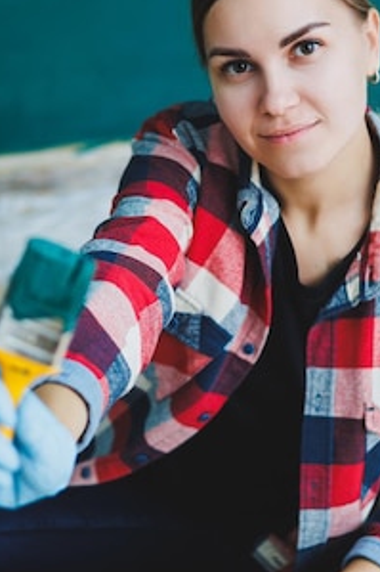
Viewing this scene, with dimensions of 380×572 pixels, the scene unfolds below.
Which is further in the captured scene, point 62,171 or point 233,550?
point 62,171

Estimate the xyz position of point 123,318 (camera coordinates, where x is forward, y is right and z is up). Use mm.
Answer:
(1045, -58, -28)

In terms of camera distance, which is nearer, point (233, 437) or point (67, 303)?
point (67, 303)

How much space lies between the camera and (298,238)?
3.86ft

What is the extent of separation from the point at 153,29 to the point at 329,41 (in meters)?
1.01

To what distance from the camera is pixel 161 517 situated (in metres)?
1.36

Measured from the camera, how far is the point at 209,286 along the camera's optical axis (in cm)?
118

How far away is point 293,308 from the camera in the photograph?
119 centimetres

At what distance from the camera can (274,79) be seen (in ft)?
3.44

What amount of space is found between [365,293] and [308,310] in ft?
0.23

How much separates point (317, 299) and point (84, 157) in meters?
1.05

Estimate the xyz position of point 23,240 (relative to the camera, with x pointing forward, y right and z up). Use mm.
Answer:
(2016, -279, 77)

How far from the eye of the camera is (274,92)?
3.43 ft

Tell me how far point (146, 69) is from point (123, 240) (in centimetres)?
103

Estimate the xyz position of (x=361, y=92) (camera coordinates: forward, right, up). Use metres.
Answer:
(1.10, 0.16, 0.18)

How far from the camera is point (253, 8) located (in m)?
1.04

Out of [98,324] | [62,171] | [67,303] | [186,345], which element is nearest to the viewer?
[67,303]

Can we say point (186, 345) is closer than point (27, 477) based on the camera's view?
No

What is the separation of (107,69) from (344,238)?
39.3 inches

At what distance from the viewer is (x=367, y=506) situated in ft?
4.09

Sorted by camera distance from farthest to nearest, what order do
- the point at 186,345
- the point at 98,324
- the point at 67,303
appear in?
1. the point at 186,345
2. the point at 98,324
3. the point at 67,303

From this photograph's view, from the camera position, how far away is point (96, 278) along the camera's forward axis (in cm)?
105

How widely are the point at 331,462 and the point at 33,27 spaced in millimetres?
1071
